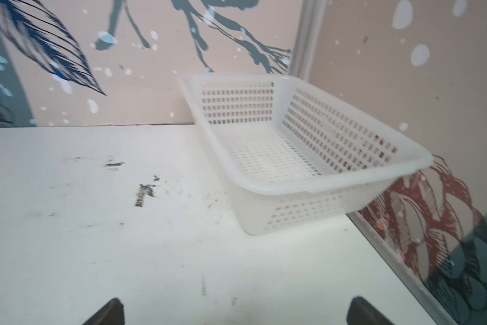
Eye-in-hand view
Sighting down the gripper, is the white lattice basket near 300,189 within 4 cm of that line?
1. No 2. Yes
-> 1. No
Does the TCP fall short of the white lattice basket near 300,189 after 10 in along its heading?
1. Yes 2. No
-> 2. No
